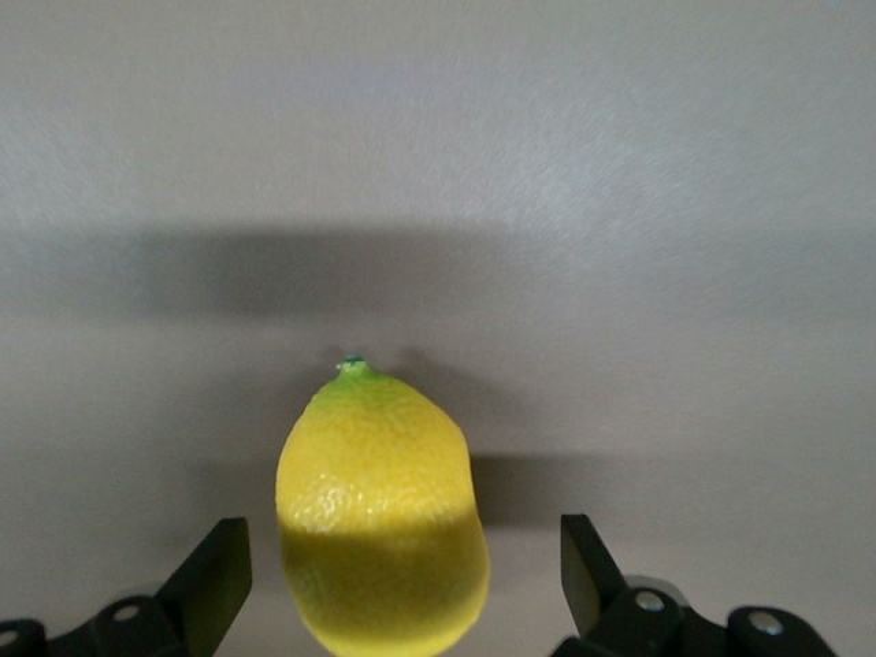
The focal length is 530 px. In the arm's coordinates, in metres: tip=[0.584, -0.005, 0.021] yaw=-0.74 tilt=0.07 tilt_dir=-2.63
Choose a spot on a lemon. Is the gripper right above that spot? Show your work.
Lemon: pixel (381, 534)
Going straight down, the gripper lands at: (406, 523)
Error right in the image: about -0.004 m
Error up in the image: about 0.014 m (measured in the arm's xy plane; from this camera angle, the point appears below the landing spot)
Image right, in the arm's axes = (cos(yaw), sin(yaw)) = (cos(-0.74), sin(-0.74)) = (0.738, -0.674)
Image up, in the arm's axes = (-sin(yaw), cos(yaw)) = (0.674, 0.738)
Move = error right * image right + error up * image up = -0.004 * (0.738, -0.674) + 0.014 * (0.674, 0.738) = (0.006, 0.013) m
Target = tip + move = (0.584, -0.005) + (0.006, 0.013) = (0.590, 0.008) m
Distance to move = sqrt(0.006^2 + 0.013^2) = 0.014 m
Lined up (within 0.02 m)? 0.014 < 0.02, so yes
